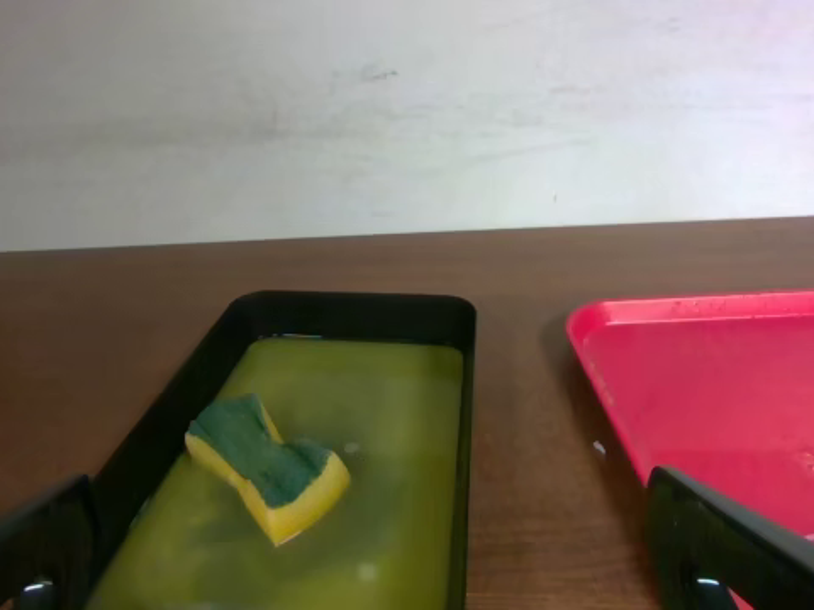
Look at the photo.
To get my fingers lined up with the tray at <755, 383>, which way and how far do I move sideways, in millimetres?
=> right 254
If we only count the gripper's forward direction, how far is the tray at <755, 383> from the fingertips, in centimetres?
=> 23.4
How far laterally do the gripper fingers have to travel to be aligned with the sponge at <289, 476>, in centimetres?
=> left 4.4
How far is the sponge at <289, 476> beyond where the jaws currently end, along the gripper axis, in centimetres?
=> 14.5
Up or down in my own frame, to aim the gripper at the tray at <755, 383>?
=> down
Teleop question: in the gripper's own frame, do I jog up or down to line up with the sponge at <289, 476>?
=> down
